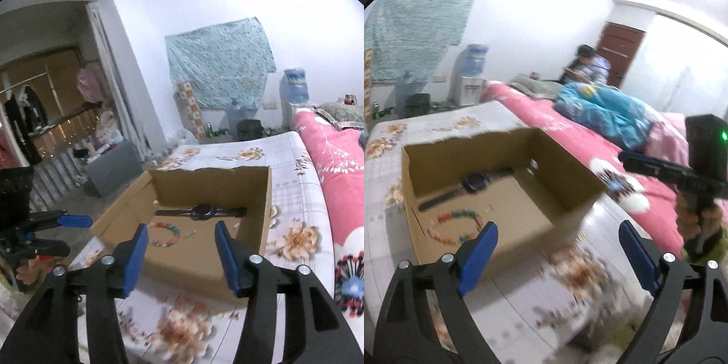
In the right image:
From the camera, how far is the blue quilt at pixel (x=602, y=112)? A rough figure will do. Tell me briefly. That's 728mm.
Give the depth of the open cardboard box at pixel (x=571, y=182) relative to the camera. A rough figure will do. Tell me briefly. Looks like 352mm.
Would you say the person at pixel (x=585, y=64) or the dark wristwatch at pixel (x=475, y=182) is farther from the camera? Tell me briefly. The person lies farther out.
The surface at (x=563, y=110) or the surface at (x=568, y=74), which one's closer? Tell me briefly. The surface at (x=563, y=110) is closer.
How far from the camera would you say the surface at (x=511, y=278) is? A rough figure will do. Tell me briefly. About 236mm.
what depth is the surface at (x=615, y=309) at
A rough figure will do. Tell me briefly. About 228mm from the camera.
